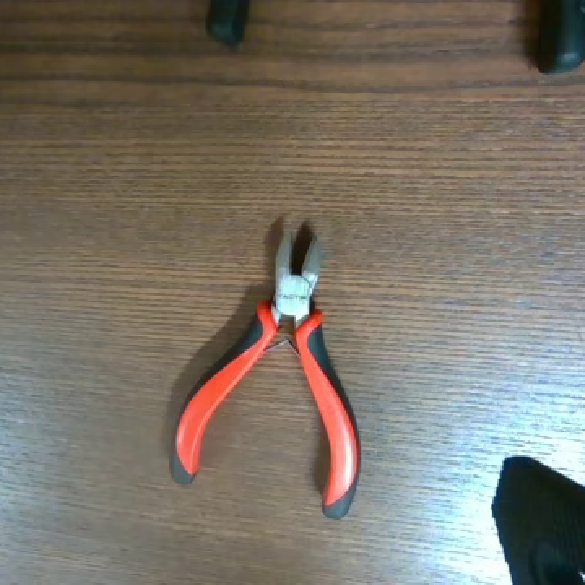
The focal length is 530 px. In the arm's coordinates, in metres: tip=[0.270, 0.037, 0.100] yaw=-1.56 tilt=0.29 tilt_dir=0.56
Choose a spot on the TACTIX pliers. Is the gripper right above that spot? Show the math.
TACTIX pliers: pixel (294, 285)
Going straight down, the gripper lands at: (282, 331)
Offset right in the picture ≈ 0.005 m
Offset up in the picture ≈ 0.019 m
Picture right, in the arm's axes = (cos(yaw), sin(yaw)) = (cos(-1.56), sin(-1.56)) = (0.011, -1.000)
Picture up, in the arm's axes = (-sin(yaw), cos(yaw)) = (1.000, 0.011)
Move = offset right * picture right + offset up * picture up = 0.005 * (0.011, -1.000) + 0.019 * (1.000, 0.011) = (0.019, -0.005) m
New position = tip + move = (0.270, 0.037) + (0.019, -0.005) = (0.289, 0.032) m
Length of the move = sqrt(0.019^2 + (-0.005)^2) = 0.01965 m
Lined up (within 0.02 m)? 0.01965 < 0.02, so yes
